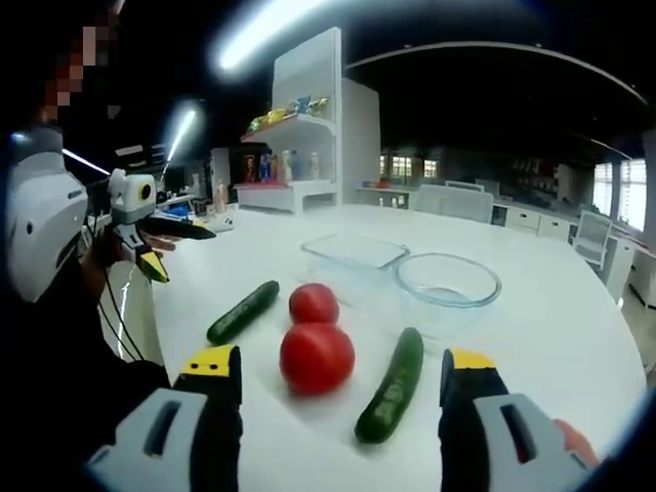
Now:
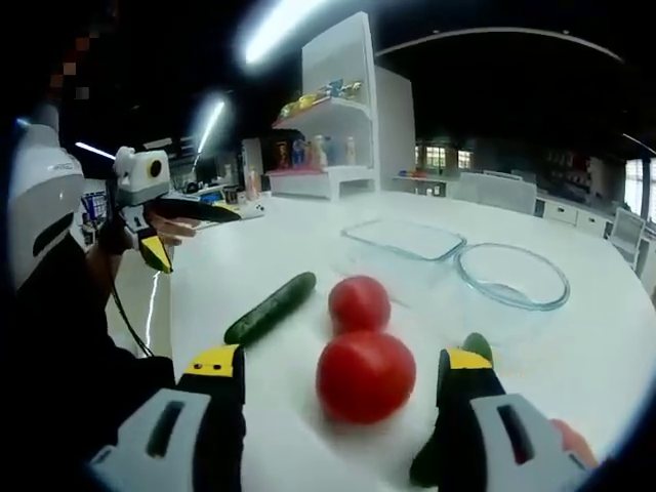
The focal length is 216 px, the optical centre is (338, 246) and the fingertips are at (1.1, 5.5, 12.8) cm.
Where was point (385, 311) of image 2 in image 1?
[335, 310]
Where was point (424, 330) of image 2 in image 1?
[368, 325]
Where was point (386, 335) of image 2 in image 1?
[334, 327]
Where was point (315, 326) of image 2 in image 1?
[279, 325]
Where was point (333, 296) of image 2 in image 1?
[292, 300]
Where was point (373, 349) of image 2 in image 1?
[323, 337]
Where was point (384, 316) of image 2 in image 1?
[334, 314]
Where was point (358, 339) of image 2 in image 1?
[311, 329]
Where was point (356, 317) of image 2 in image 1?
[310, 315]
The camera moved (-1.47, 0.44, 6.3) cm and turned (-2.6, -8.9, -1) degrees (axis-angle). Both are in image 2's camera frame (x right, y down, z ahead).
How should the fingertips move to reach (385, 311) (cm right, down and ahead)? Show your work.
In image 1: (335, 310)
Lens distortion: too large to triangulate
Depth ~ 21.2 cm
Right of the camera ~ 4.8 cm
Down from the camera ~ 6.6 cm
From the fingertips = (right, down, depth) - fingertips = (4.8, 6.6, 21.2) - (1.1, 5.5, 12.8) = (3.7, 1.1, 8.4) cm
Between the fingers? no
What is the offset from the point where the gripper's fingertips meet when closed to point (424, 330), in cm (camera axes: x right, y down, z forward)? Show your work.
In image 1: (368, 325)
Lens distortion: too large to triangulate
Depth ~ 22.0 cm
Right of the camera ~ 9.8 cm
Down from the camera ~ 9.6 cm
From the fingertips = (right, down, depth) - fingertips = (9.8, 9.6, 22.0) - (1.1, 5.5, 12.8) = (8.7, 4.1, 9.2) cm
Between the fingers? no
